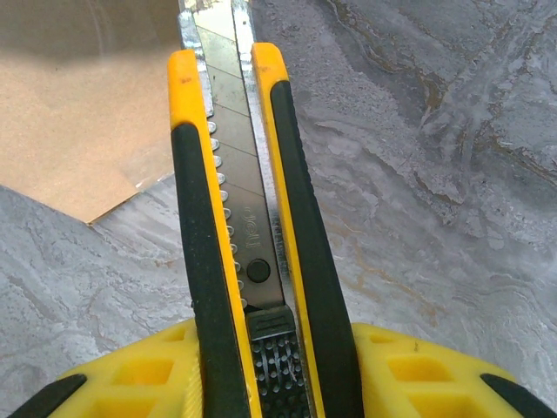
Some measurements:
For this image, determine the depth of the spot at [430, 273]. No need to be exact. 23 centimetres
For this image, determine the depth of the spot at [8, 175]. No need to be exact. 14 centimetres
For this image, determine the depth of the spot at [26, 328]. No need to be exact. 21 centimetres
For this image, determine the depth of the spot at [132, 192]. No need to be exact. 23 centimetres
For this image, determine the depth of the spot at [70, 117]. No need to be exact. 14 centimetres
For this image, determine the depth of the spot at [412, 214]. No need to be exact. 24 centimetres
